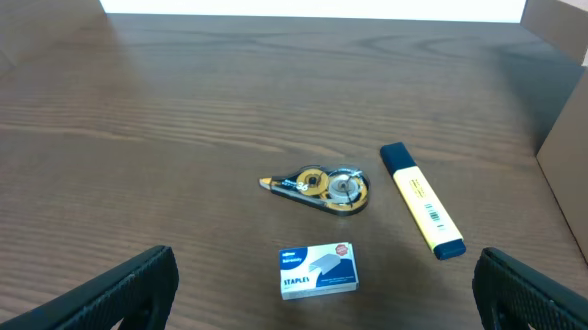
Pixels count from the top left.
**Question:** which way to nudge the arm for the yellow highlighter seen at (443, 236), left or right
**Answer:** I'd say right.

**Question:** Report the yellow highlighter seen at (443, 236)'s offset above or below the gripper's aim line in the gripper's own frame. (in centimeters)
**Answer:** Move the gripper 9.0 centimeters down.

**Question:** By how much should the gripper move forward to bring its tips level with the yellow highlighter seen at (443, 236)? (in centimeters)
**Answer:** 11.7 centimeters or so.

